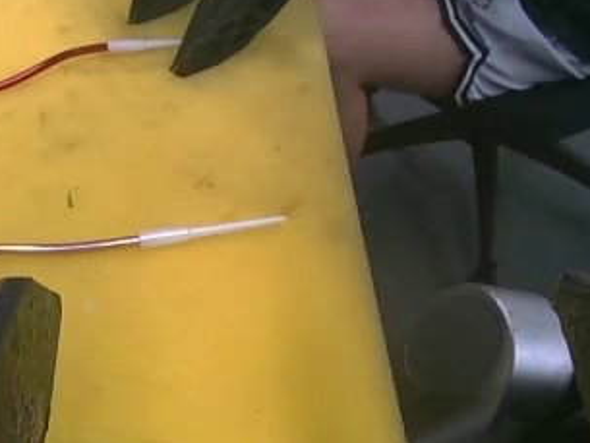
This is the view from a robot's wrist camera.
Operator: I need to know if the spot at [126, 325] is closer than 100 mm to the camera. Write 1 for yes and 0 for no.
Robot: 0
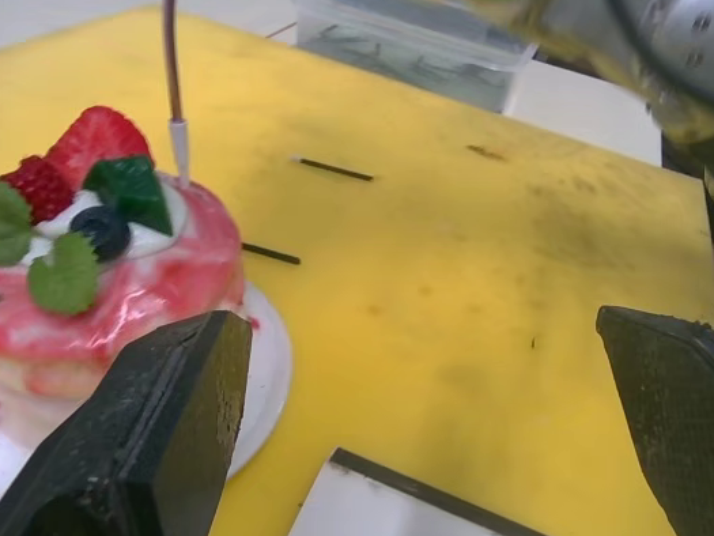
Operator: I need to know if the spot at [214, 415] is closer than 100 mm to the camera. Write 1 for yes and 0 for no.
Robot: 1
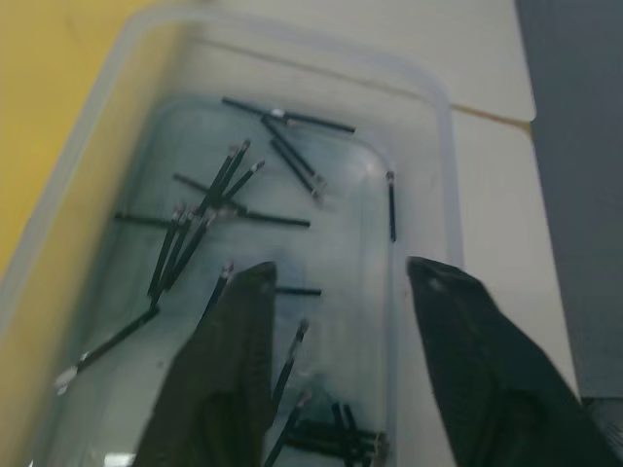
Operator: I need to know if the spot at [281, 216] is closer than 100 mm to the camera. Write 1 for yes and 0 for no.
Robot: 0
